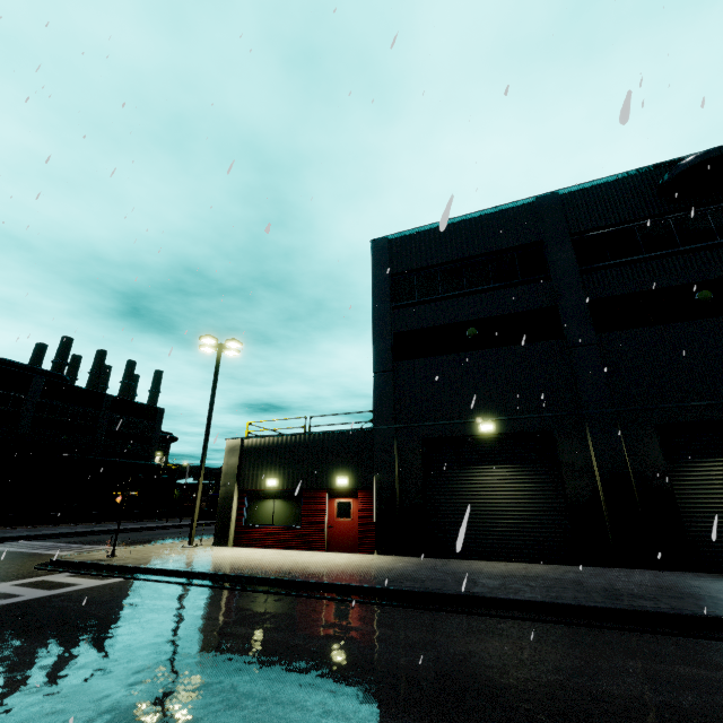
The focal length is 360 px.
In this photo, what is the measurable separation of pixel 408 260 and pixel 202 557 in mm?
15627

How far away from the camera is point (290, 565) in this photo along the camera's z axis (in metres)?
11.7

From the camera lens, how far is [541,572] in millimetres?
10570

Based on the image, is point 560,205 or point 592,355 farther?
point 560,205

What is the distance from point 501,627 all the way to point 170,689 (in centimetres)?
556

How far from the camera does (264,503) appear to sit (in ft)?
55.2

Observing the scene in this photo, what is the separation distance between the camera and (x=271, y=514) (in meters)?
16.5

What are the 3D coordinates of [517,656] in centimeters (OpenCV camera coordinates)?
(238, 449, 550)

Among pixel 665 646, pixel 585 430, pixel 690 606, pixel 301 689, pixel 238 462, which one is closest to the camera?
pixel 301 689

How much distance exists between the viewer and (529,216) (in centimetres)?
1655

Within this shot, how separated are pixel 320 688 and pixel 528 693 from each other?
8.47 ft

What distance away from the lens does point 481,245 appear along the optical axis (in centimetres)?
1695

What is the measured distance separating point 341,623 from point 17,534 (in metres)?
26.7

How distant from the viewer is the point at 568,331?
46.1ft

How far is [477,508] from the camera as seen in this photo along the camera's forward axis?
1366 cm

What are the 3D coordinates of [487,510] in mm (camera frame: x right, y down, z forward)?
(4712, 5557, 13523)

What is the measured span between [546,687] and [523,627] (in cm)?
243

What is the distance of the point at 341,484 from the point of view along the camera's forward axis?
51.2 feet

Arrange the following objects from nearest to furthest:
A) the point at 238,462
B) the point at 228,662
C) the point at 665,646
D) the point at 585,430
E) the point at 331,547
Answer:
the point at 228,662, the point at 665,646, the point at 585,430, the point at 331,547, the point at 238,462

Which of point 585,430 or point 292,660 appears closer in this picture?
point 292,660

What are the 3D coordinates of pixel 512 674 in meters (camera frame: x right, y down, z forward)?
(2.05, 4.27, 4.93)

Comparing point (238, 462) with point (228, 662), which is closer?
point (228, 662)

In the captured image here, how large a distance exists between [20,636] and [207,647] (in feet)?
11.6
